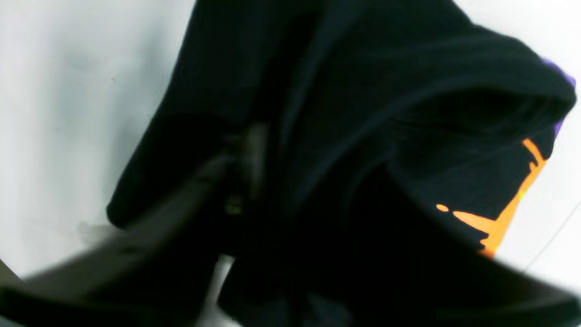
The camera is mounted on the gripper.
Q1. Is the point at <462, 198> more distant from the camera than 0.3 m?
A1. no

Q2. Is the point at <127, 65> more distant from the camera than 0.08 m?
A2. yes

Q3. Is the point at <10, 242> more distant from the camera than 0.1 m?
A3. yes

